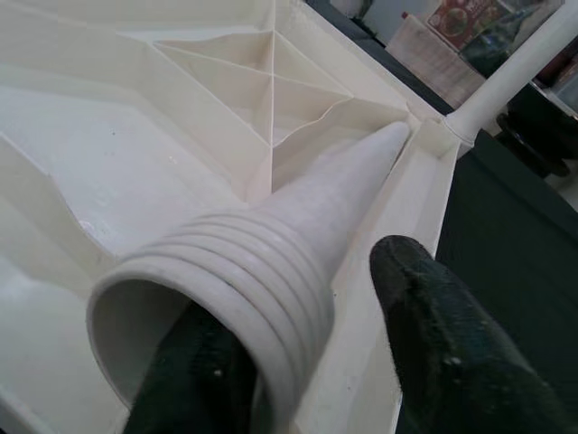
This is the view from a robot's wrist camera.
> I want to know how far pixel column 452, row 326 is from the camera. (in millimetres)
61 millimetres
> Can you tell if pixel column 178, row 139 is closer to the camera than pixel column 434, row 278?
No
> Estimate the distance between the camera and pixel column 168, row 133. (in millimetres)
172 millimetres
> What's the camera depth reading for pixel column 102, row 291 in millimetres?
64 millimetres
> Tell me if pixel column 471, row 312 is beyond 30 millimetres from the camera.
Yes
> Can you tell how far pixel column 507, row 344 is from the camera in millimetres?
61 millimetres
> Calculate the distance from pixel column 434, row 278 to pixel column 178, row 139. (in millimetres)
136 millimetres
